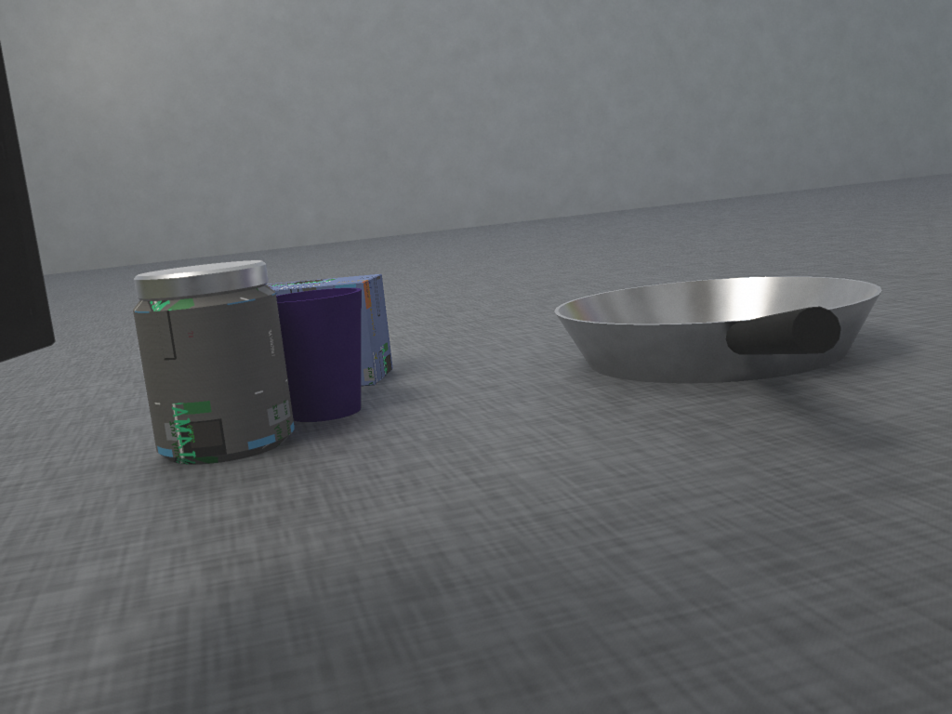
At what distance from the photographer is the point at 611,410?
57.5cm

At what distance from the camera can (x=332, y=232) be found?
3.576m

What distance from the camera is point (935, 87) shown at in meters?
4.261

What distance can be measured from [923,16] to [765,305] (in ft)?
13.552

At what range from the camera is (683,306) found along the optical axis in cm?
81.1

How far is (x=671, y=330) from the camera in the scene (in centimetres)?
60.2

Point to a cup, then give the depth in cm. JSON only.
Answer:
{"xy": [323, 351], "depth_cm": 61.1}

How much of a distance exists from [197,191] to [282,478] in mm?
3133

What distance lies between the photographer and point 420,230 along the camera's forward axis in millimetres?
3673

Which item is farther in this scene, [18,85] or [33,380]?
[18,85]

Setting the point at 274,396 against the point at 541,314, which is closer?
the point at 274,396

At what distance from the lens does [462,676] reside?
27.7 cm

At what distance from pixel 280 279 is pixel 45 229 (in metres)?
1.774

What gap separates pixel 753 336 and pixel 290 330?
293mm

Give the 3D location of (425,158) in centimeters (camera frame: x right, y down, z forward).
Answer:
(-20.0, -78.5, 363.7)

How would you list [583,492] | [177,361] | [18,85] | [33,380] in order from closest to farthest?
[583,492], [177,361], [33,380], [18,85]

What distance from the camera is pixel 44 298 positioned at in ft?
1.042

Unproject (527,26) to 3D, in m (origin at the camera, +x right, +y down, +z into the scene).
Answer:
(0.206, -1.322, 3.678)
